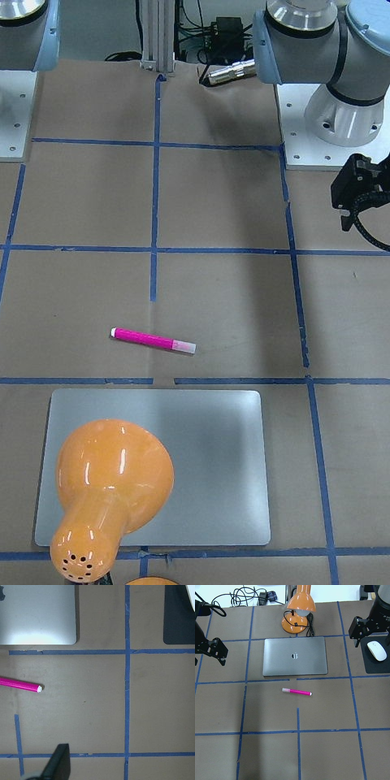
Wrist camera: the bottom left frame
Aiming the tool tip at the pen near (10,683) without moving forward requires 0.236 meters left and 0.001 meters up.
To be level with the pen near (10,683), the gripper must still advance 0.282 meters.
